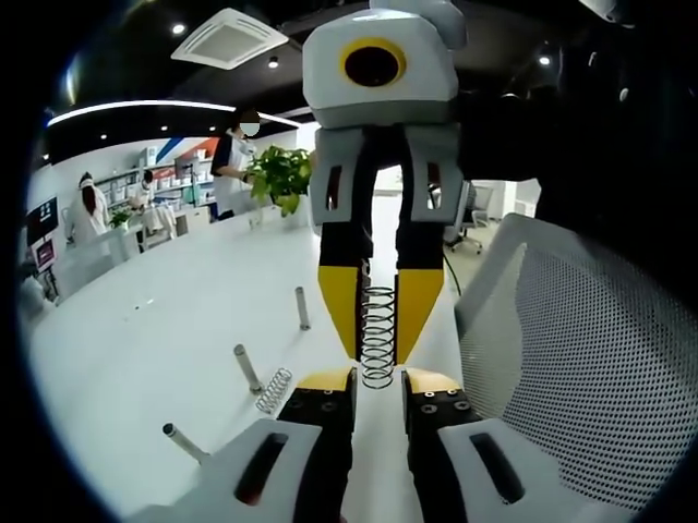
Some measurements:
Prompt: Please tell me the depth of pixel (191,192) as seen from the camera. Report lengths in metres. Format: JSON
Response: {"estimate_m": 2.708}

Prompt: Going by depth from the camera, is pixel (477,318) the nearer one relative to pixel (273,373)? Format: JSON
Response: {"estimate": false}

Prompt: Which of pixel (336,81) and pixel (516,224) is at the front, depth-wise? Format: JSON
Response: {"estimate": "pixel (336,81)"}

Prompt: What depth does the camera see pixel (314,209) at? Report lengths in metres. Format: JSON
Response: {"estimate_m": 0.117}

Prompt: Camera-to-pixel (454,224) range? Report lengths in metres. Format: JSON
Response: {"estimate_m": 0.106}

